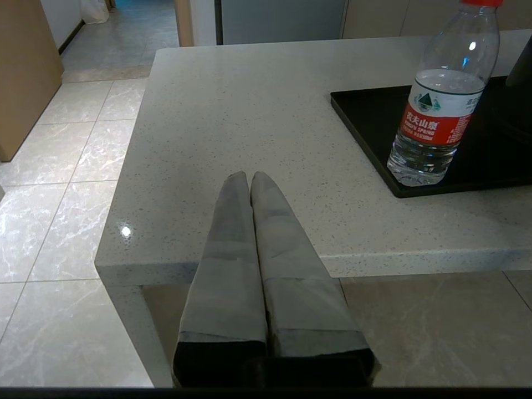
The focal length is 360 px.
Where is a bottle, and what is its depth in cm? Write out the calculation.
Location: (439, 111)
Edge pixels: (415, 77), (477, 103)
Span in pixels = sqrt((477 - 415)^2 + (103 - 77)^2) = 67 px
Actual span: about 6.8 cm
Distance = focal length * actual span / span in pixels = 360 * 6.8 / 67 = 36.5 cm
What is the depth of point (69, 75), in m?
2.960
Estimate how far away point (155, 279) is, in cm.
40.3
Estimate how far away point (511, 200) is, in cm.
42.6
